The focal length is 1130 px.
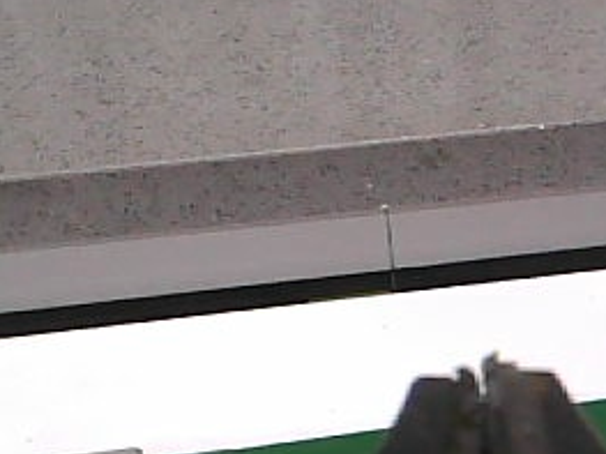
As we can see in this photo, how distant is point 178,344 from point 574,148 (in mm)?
224

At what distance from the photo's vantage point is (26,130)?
0.599m

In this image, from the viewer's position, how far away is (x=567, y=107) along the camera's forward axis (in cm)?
55.0

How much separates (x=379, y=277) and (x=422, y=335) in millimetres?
53

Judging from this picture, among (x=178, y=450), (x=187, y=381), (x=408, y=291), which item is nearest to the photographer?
(x=178, y=450)

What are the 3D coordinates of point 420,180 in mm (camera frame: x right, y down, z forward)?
(58, -23, 558)

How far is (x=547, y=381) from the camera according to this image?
4.50 inches

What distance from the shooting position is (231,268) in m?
0.604

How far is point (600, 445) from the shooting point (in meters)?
0.098

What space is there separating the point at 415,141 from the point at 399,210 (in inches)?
1.77

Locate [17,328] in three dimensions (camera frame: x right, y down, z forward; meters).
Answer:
(-0.149, 0.053, 0.635)

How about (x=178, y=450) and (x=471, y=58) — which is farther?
(x=471, y=58)

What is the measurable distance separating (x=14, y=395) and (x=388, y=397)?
0.596 ft

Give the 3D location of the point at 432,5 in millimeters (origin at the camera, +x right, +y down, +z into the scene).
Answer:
(76, -133, 670)

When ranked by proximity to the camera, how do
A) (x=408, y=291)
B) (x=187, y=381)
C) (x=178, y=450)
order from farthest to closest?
(x=408, y=291) → (x=187, y=381) → (x=178, y=450)

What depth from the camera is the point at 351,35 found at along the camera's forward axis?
0.646m

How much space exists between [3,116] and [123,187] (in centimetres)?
9.3

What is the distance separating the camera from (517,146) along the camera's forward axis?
54.5cm

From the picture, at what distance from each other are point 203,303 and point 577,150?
21.4 cm

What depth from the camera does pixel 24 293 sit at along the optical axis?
0.615 m

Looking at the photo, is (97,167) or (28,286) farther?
(28,286)

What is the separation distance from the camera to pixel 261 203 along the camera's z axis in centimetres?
56.7
